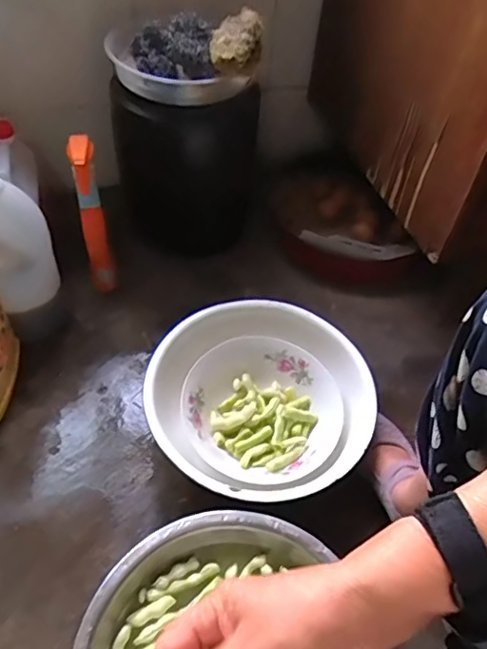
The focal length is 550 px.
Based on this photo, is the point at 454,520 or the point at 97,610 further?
the point at 97,610

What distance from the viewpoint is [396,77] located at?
0.83 meters

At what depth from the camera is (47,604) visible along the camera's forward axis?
631 mm

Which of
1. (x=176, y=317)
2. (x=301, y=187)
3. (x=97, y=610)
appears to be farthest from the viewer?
(x=301, y=187)

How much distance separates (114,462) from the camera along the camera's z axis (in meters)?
0.74

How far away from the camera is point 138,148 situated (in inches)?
33.39

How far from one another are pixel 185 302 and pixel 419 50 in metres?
0.52

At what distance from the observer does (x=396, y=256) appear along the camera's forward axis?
949 millimetres

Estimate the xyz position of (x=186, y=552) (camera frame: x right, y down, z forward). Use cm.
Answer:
(-6.5, 26.3, 63.3)

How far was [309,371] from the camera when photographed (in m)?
0.79

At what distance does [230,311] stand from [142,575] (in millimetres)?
365

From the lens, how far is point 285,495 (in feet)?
2.11

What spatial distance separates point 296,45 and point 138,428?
753mm

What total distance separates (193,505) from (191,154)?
521mm

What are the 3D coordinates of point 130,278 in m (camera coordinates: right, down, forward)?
(-0.192, -0.078, 0.937)

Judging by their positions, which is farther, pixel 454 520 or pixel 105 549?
pixel 105 549

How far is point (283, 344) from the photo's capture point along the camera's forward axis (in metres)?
0.80

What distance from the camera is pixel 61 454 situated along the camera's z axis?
0.74 m

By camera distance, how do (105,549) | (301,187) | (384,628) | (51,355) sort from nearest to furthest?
(384,628)
(105,549)
(51,355)
(301,187)

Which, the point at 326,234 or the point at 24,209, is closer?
the point at 24,209

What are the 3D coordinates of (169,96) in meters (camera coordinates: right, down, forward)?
(-0.101, -0.311, 0.752)

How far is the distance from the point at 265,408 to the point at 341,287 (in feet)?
0.98

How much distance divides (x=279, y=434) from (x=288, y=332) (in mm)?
152
